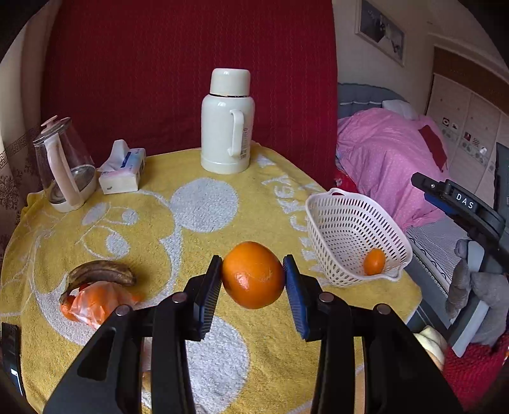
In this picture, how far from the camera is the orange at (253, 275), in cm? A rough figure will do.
About 10 centimetres
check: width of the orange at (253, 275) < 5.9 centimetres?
Yes
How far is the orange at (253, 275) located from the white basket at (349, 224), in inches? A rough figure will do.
About 12 inches
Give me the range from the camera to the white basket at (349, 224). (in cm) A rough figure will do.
About 34 centimetres
